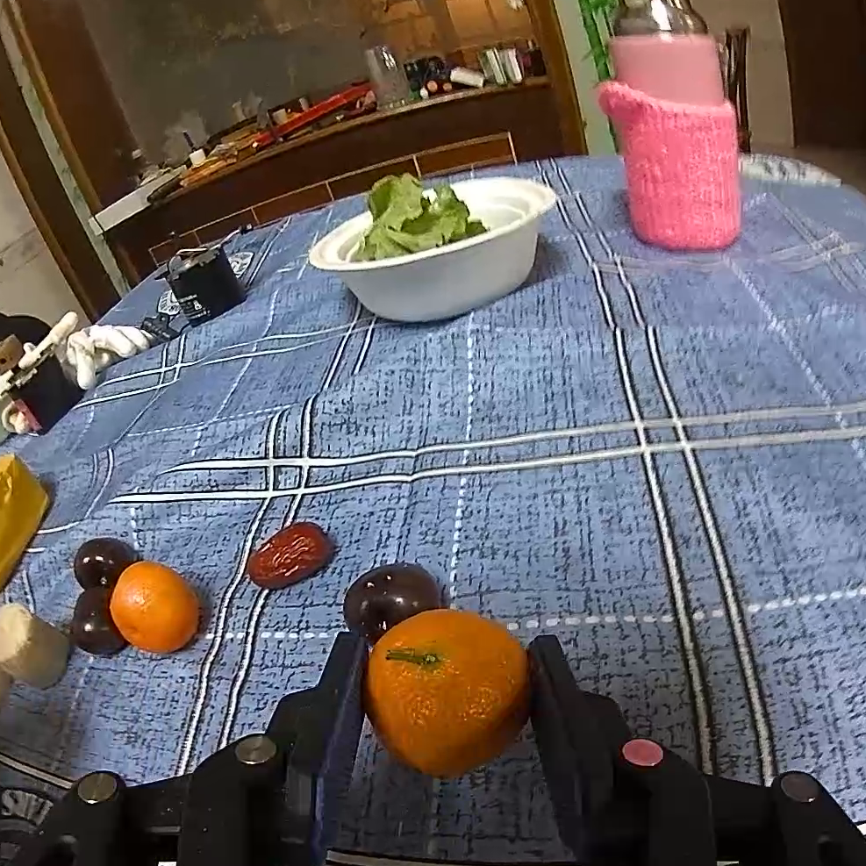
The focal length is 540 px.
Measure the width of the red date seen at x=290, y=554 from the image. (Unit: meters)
0.019 m

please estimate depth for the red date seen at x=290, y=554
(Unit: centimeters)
18.0 cm

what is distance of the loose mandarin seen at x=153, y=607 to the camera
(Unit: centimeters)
16.3 cm

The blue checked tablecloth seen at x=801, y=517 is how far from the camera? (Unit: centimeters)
14.8 cm

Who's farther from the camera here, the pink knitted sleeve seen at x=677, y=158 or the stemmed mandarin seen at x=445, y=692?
the pink knitted sleeve

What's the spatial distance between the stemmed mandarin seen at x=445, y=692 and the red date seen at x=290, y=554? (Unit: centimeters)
10.0 cm

